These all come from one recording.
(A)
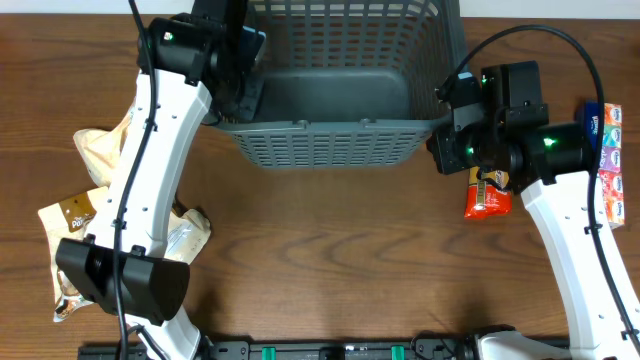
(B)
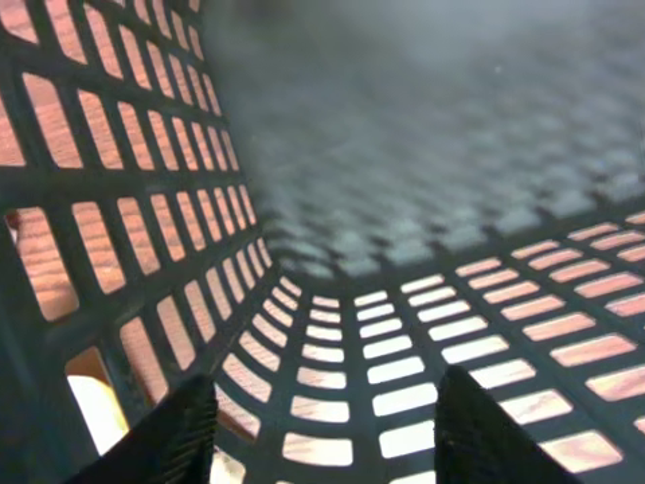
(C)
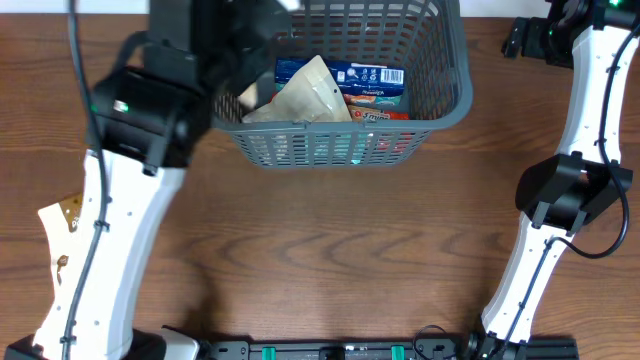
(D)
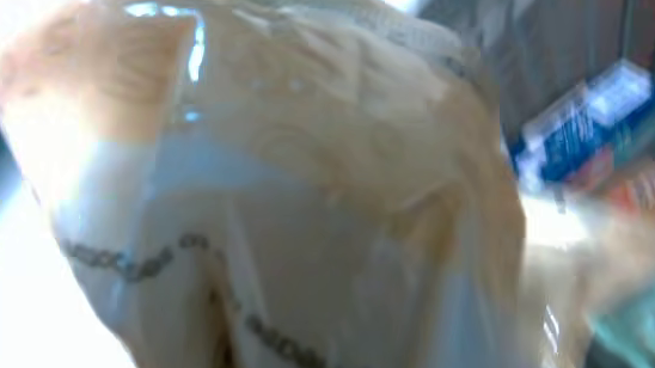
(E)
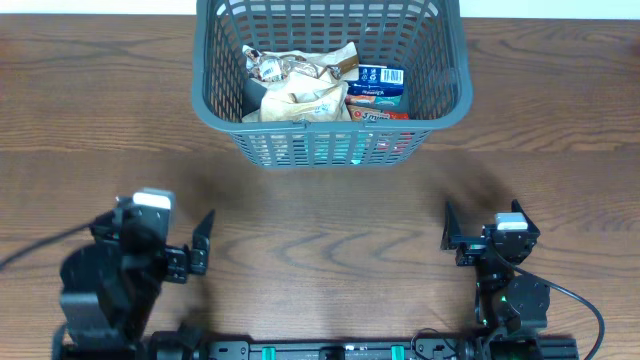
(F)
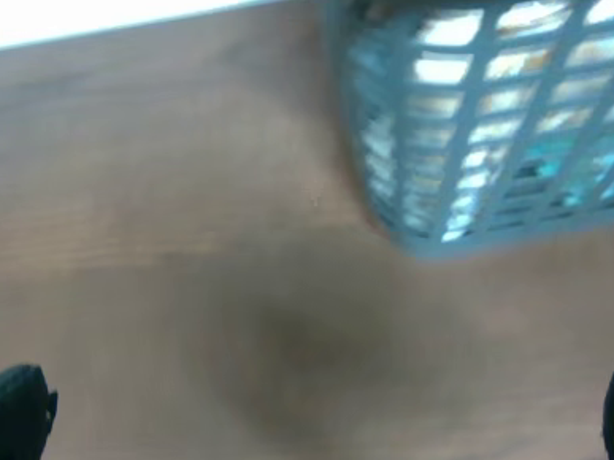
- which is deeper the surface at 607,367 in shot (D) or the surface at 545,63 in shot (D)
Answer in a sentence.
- The surface at 545,63 in shot (D) is the farther one.
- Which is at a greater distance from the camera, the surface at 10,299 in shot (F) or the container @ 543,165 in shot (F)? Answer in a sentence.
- That would be the surface at 10,299 in shot (F).
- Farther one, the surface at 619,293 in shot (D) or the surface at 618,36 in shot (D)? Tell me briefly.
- Farther: the surface at 618,36 in shot (D)
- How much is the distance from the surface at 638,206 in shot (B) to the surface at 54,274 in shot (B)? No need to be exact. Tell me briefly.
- Somewhere around 42 centimetres.
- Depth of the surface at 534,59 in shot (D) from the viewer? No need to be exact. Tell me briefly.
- Maybe 42 centimetres.
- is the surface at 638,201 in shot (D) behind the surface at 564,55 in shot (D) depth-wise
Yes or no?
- no
